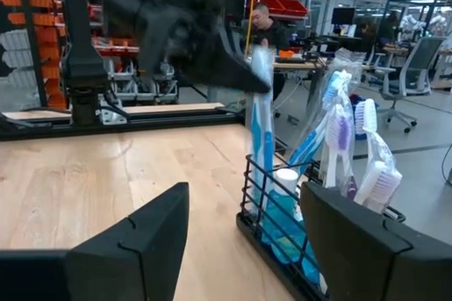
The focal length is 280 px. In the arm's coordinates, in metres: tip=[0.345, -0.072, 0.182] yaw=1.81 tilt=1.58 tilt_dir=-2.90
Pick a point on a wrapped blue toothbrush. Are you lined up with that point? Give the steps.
Wrapped blue toothbrush: pixel (257, 136)
Going straight down, the gripper lands: below the picture
Gap right in the picture ≈ 0.035 m
Gap up in the picture ≈ 0.203 m
Picture right, in the arm's axes = (cos(yaw), sin(yaw)) = (cos(1.81), sin(1.81)) = (-0.237, 0.972)
Picture up, in the arm's axes = (-sin(yaw), cos(yaw)) = (-0.972, -0.237)
Move = gap right × picture right + gap up × picture up = 0.035 × (-0.237, 0.972) + 0.203 × (-0.972, -0.237) = (-0.206, -0.014) m
Target = tip + move = (0.345, -0.072) + (-0.206, -0.014) = (0.139, -0.086) m
Length of the move = √((-0.206)² + (-0.014)²) = 0.206 m
Lined up (within 0.02 m)? 0.206 ≥ 0.02, so no
